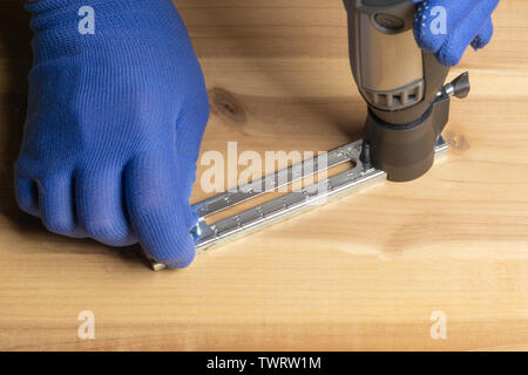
Distance from the metal guide rail near (286, 200) to point (380, 245) in m? Leave out the unit.
=> 0.062
Depth estimate for the metal guide rail, please. (in m) Leave out the unit.
=> 0.736
Estimate the distance between the camera and point (83, 288). (in m) Leave out the unit.
=> 0.720
What depth does the camera see point (526, 109) at in m? Leave out the unit.
=> 0.762
